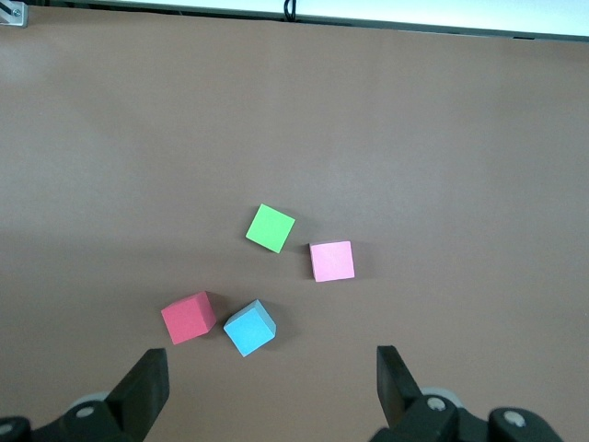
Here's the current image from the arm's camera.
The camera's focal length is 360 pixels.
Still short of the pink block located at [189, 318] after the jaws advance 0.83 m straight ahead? No.
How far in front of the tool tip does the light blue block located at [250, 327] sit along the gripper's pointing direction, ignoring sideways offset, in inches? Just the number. 15.2
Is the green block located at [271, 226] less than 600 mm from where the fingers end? Yes.
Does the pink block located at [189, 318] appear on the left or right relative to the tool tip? left
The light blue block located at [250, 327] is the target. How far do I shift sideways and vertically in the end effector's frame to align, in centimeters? left 5.8, down 15.2
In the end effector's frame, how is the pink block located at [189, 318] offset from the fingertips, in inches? left 6.2, down 5.5, forward 15.4
